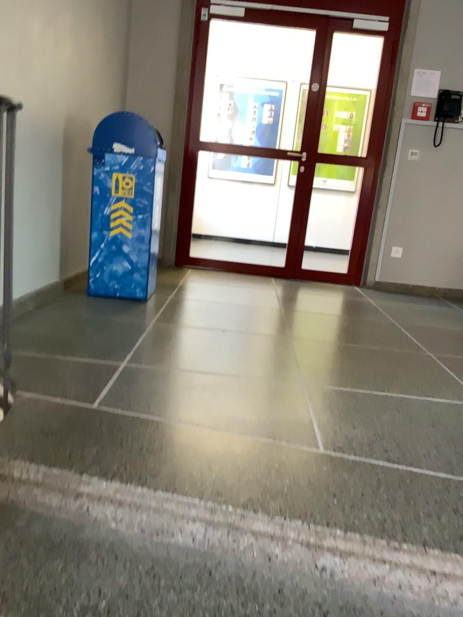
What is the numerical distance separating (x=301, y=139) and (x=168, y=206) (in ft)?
4.17

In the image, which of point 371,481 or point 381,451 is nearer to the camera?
point 371,481

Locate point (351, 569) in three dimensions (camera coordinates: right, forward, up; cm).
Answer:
(28, 127, -62)

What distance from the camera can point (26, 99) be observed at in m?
2.52

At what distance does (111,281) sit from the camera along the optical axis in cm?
319

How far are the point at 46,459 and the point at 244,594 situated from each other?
23.9 inches

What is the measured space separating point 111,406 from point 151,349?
1.99ft

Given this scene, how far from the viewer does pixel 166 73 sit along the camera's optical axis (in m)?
4.44

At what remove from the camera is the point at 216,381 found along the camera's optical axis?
205cm

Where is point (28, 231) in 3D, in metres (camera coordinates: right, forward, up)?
(-0.99, 2.61, 0.38)

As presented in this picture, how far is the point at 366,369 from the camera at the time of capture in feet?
7.91

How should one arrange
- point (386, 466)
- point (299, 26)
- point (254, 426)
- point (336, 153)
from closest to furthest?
point (386, 466)
point (254, 426)
point (299, 26)
point (336, 153)

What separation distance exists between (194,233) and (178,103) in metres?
1.10

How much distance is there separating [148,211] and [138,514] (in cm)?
218

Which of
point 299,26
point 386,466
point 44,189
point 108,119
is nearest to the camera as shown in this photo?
point 386,466

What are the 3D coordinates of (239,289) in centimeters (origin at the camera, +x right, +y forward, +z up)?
(6, 397, 14)

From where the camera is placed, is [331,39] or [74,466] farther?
[331,39]

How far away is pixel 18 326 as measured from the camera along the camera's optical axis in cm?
245

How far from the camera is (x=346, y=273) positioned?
15.6ft

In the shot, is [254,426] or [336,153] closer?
[254,426]

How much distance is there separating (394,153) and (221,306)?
88.6 inches

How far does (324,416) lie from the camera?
6.07ft

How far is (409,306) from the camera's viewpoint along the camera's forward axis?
3947 millimetres
